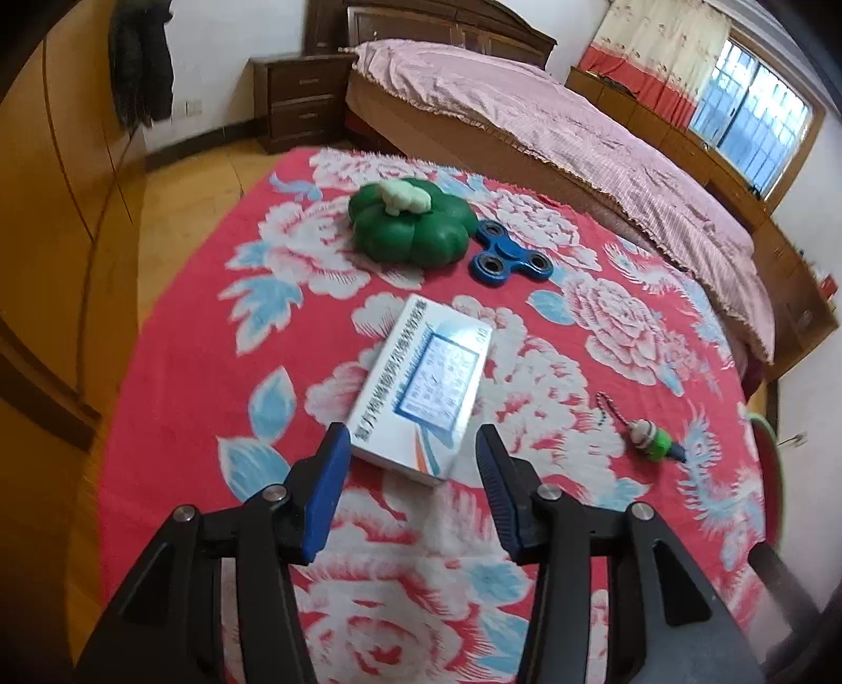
### Give the depth of the green pumpkin-shaped toy at <404, 219> relative to the camera. [m] Format: JSON
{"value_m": 0.197}

### Give the depth of the white carton at <408, 421> relative to the camera. [m] Format: JSON
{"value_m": 0.137}

### Give the depth of the pink cover at <515, 100> relative to the camera. [m] Format: JSON
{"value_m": 0.849}

### Give the depth of the blue fidget spinner at <492, 267> relative to the camera. [m] Format: JSON
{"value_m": 0.225}

